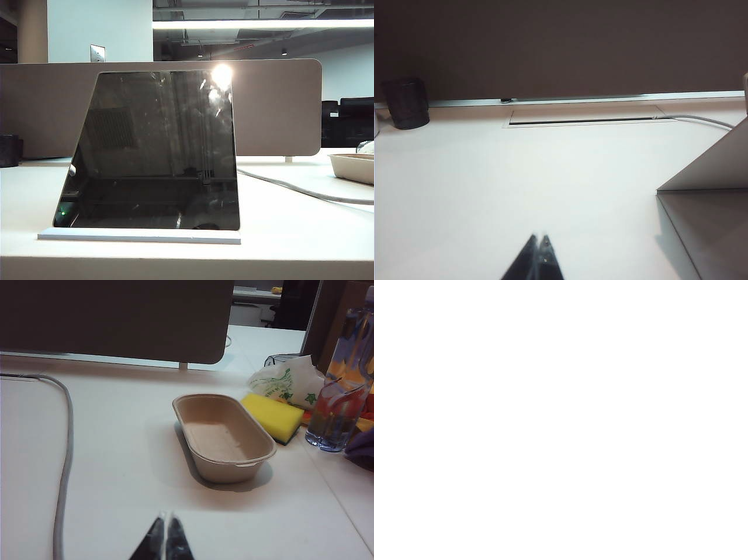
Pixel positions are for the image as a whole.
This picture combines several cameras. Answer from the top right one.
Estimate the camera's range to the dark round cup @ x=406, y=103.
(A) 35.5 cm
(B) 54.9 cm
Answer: B
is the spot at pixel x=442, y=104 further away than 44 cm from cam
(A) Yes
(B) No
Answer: A
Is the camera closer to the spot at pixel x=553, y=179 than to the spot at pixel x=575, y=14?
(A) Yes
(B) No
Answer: A
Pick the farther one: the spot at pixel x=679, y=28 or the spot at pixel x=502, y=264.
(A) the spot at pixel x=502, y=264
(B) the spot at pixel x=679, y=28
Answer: B
